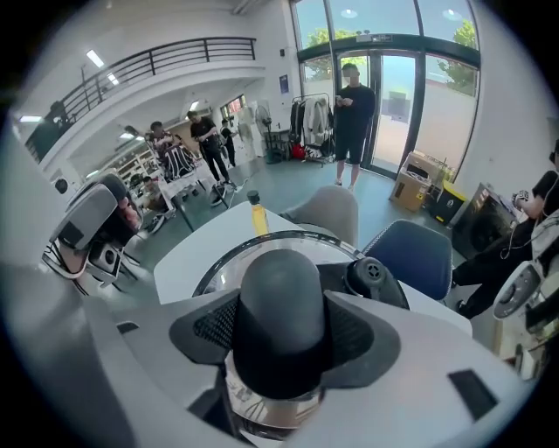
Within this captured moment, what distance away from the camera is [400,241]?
508mm

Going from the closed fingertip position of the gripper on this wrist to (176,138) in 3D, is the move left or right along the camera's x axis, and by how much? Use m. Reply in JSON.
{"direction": "left", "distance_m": 1.658}

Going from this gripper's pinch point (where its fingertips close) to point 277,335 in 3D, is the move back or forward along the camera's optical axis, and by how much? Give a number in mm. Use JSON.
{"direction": "back", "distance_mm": 42}

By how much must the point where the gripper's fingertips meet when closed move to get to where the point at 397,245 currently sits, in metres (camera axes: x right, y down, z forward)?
(0.568, 0.033, 0.408)

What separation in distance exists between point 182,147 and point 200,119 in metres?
1.607

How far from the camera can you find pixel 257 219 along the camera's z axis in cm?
48.4

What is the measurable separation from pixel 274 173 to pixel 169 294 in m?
3.706

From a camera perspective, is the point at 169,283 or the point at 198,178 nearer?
the point at 169,283

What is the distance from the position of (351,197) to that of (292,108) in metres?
3.954

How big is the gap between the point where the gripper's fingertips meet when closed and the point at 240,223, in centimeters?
66.3

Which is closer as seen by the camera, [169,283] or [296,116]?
[169,283]

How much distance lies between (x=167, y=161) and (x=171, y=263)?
75.03 inches

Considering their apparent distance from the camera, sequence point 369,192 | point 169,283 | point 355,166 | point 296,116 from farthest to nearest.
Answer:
point 296,116 → point 369,192 → point 355,166 → point 169,283

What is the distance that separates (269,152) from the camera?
4528 mm

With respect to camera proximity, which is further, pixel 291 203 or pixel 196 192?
pixel 196 192

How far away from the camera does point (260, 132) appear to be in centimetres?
440.4

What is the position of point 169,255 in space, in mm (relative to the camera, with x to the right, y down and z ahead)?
(-652, 165, 622)

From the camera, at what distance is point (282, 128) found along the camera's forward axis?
411.0cm

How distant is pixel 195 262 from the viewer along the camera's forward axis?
1.901 feet

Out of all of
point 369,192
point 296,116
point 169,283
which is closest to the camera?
point 169,283

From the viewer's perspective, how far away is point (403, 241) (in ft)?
1.647

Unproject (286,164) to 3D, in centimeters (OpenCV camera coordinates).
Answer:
(17.2, -202.5, 404.8)

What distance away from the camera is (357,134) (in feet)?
4.951

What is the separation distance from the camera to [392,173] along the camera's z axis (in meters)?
2.606

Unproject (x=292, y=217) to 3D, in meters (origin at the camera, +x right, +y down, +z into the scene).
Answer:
(0.081, -0.077, 1.012)

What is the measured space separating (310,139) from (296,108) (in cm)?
99.7

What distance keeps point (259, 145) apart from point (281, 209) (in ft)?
13.196
